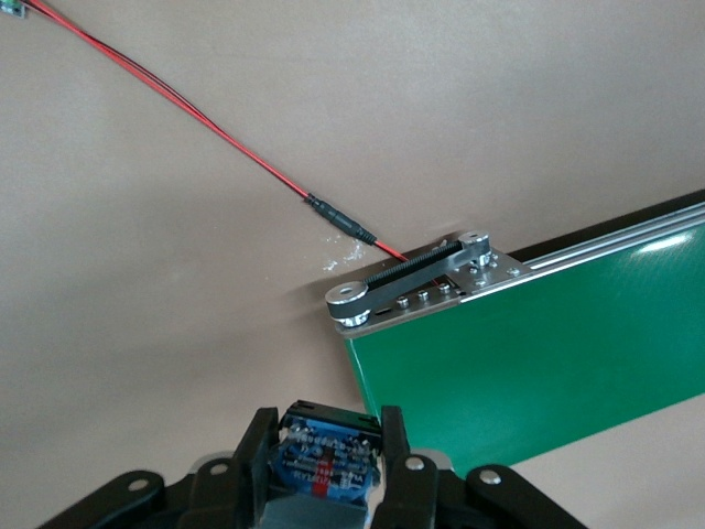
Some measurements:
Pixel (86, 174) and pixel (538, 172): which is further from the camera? pixel (538, 172)
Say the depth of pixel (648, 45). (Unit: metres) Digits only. 0.316
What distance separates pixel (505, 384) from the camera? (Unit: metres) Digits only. 0.302
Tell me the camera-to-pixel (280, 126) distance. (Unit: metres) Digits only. 0.287
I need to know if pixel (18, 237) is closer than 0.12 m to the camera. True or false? False.
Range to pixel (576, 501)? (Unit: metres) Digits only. 0.459
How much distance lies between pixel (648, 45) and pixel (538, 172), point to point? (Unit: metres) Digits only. 0.120
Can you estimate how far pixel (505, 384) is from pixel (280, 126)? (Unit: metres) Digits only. 0.238
